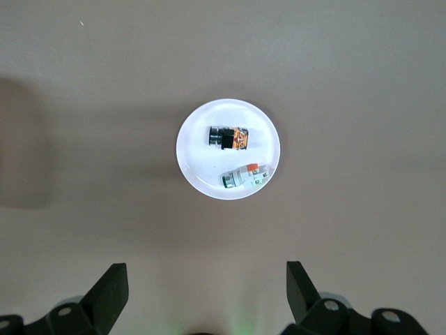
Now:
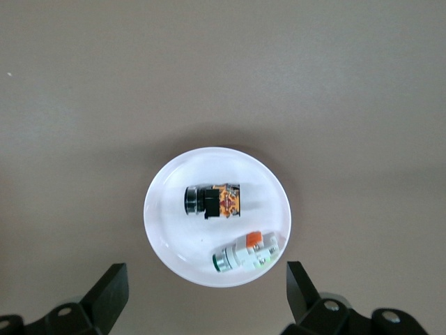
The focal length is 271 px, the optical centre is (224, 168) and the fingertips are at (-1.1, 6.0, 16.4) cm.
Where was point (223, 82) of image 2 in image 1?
[245, 53]
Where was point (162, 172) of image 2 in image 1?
[193, 114]
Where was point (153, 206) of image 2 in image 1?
[183, 138]
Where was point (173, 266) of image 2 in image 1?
[192, 183]
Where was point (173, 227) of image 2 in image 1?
[195, 155]
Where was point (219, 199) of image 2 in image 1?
[233, 136]
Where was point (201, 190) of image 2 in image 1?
[221, 129]
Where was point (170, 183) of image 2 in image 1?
[197, 123]
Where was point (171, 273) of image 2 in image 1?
[190, 187]
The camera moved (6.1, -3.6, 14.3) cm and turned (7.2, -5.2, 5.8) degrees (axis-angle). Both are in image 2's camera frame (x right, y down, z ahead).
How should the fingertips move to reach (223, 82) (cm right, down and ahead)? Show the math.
Match in image 1: (245, 53)
Lens distortion: small
Corrected for the turn = (245, 53) rotated by (-7.2, 5.2, -5.8) degrees = (259, 88)
Shift in x = 259 - 223 = 36 px
Pixels from centre = 259 - 224 = 35 px
Depth = (focal length · move right - pixels from centre · move ahead) / shift = (271 · 6.1 - 35 · 14.3) / 36 = (1653.1 - 500.5) / 36 = 1152.6 / 36 = 32.0 cm
Right of the camera = (x - centre x) · depth / focal length = (223 - 224) · 32.0 / 271 = -0.1 cm
Down from the camera = (y - centre y) · depth / focal length = (82 - 168) · 32.0 / 271 = -10.2 cm
From the fingertips = (right, down, depth) - fingertips = (-0.1, -10.2, 32.0) - (-1.1, 6.0, 16.4) = (1.0, -16.2, 15.6) cm
Would closing now pinch that exact spot? no
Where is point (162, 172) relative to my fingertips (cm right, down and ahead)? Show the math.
Match in image 1: (193, 114)
Lens distortion: small
Corrected for the turn = (193, 114) rotated by (-7.2, 5.2, -5.8) degrees = (215, 151)
Shift in x = 215 - 162 = 53 px
Pixels from centre = 215 - 224 = -9 px
Depth = (focal length · move right - pixels from centre · move ahead) / shift = (271 · 6.1 - (-9) · 14.3) / 53 = (1653.1 - (-128.7)) / 53 = 1781.8 / 53 = 33.6 cm
Right of the camera = (x - centre x) · depth / focal length = (162 - 224) · 33.6 / 271 = -7.7 cm
Down from the camera = (y - centre y) · depth / focal length = (172 - 168) · 33.6 / 271 = 0.5 cm
From the fingertips = (right, down, depth) - fingertips = (-7.7, 0.5, 33.6) - (-1.1, 6.0, 16.4) = (-6.6, -5.5, 17.2) cm
Would closing now pinch that exact spot? no
